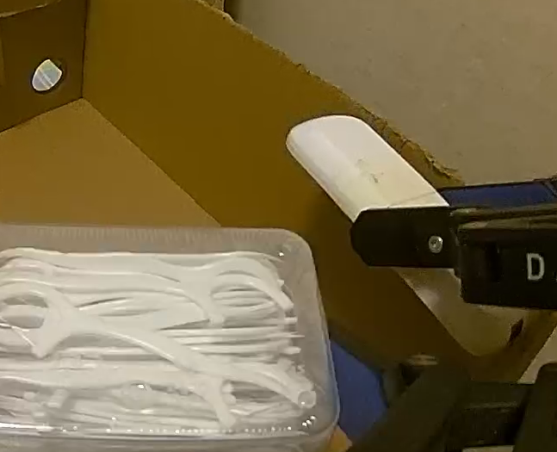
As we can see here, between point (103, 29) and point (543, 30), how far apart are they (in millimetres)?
512

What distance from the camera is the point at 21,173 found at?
379 mm

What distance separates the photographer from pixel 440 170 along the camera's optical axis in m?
0.26

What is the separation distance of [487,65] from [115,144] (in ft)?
1.66

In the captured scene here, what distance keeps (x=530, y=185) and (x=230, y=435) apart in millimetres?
155

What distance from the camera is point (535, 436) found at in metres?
0.08

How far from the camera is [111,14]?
14.68 inches

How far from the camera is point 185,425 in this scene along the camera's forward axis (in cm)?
11.4

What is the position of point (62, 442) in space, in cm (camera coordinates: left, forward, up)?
(3.8, 10.8, -4.0)

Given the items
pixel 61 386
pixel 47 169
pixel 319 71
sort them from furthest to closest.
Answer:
pixel 319 71 → pixel 47 169 → pixel 61 386

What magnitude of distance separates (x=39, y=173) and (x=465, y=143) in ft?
1.90

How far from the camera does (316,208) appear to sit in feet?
1.08

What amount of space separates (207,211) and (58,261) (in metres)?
0.26

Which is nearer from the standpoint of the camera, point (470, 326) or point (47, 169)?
point (470, 326)

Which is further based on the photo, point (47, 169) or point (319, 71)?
point (319, 71)

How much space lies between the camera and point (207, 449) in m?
0.11

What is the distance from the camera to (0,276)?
131mm

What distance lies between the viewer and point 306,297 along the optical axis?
140mm

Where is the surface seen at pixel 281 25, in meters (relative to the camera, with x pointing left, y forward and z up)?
(-0.010, 0.919, 0.293)

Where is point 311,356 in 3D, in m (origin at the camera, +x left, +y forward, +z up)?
(-0.007, 0.128, -0.026)

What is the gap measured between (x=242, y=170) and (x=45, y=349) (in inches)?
9.57

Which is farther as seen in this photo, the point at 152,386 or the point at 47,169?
the point at 47,169

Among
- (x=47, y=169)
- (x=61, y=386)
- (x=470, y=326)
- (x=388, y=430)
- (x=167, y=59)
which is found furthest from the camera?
(x=47, y=169)
